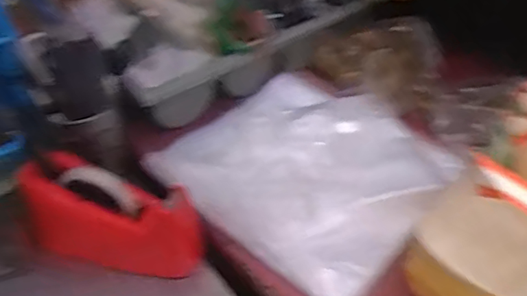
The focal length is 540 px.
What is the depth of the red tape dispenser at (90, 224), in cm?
62.4
